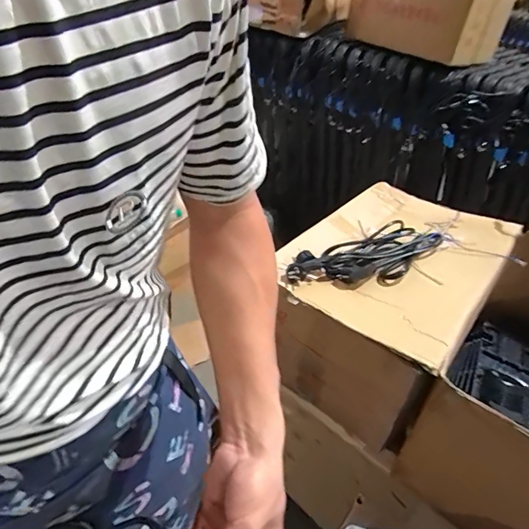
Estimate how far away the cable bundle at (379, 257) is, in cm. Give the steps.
Endpoints: (293, 284), (447, 234)
True span ≈ 31.5 cm
Apparent span = √((447 − 293)² + (284 − 234)²) = 162 px
Focal length ≈ 410 px
Depth = focal length × true span / apparent span = 410 × 31.5 / 162 = 79.7 cm
